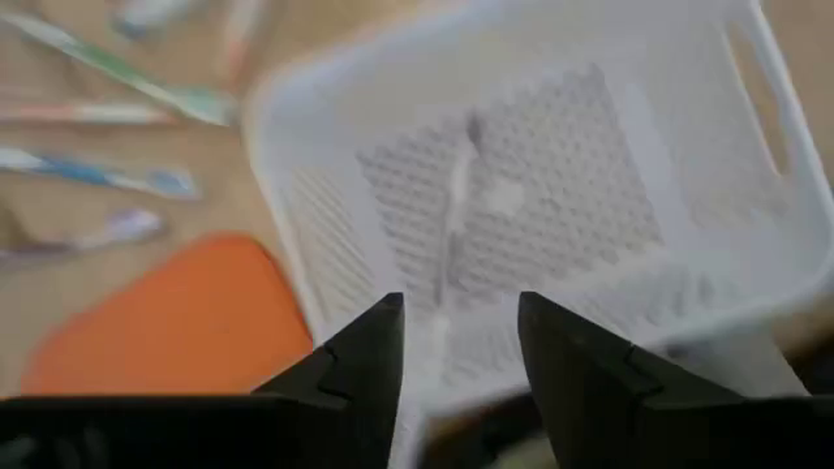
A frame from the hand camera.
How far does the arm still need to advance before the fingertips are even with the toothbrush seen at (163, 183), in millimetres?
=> Approx. 175 mm.
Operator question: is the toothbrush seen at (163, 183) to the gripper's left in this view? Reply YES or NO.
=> YES
